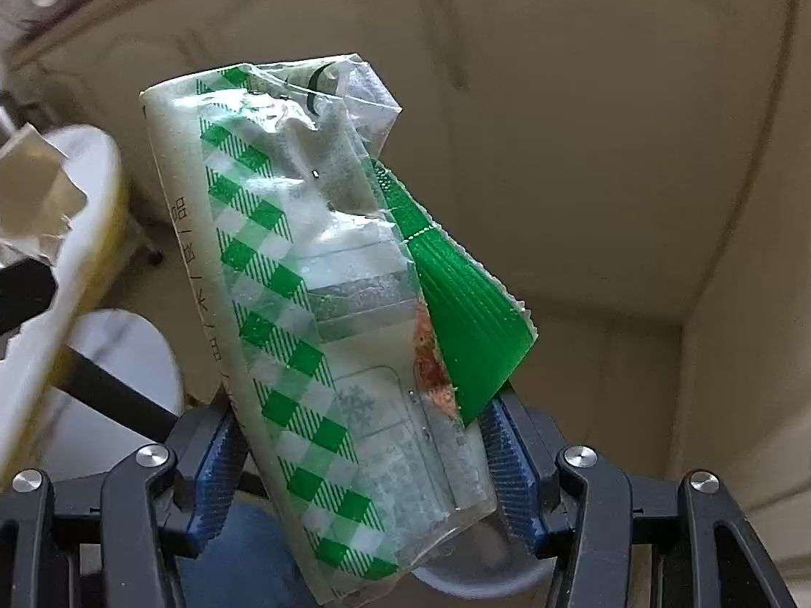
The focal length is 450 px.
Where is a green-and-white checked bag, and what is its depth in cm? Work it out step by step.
Location: (300, 265)
Endpoints: (214, 354), (422, 302)
Span in the image = √((422 − 214)² + (354 − 302)²) = 214 px
Actual span ≈ 4.6 cm
Distance from the camera = focal length × actual span / span in the image = 450 × 4.6 / 214 = 9.7 cm
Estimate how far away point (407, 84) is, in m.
0.568
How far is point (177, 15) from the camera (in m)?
0.608
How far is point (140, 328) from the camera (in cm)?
53.6
